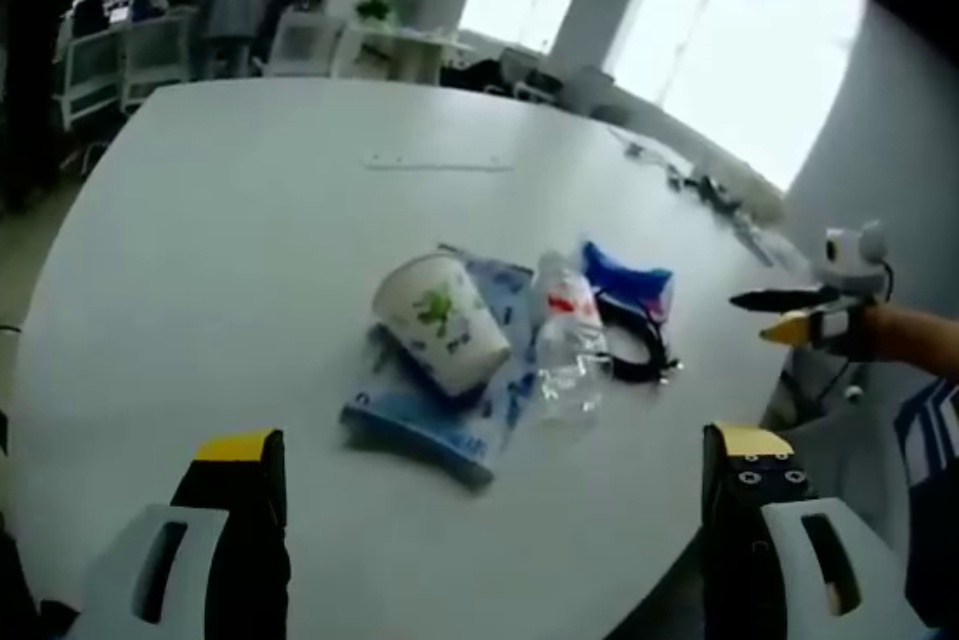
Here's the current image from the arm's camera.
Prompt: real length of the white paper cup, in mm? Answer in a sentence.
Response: Tip to tip, the white paper cup measures about 91 mm.

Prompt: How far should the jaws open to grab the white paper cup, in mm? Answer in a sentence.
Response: The white paper cup measures 59 mm across.

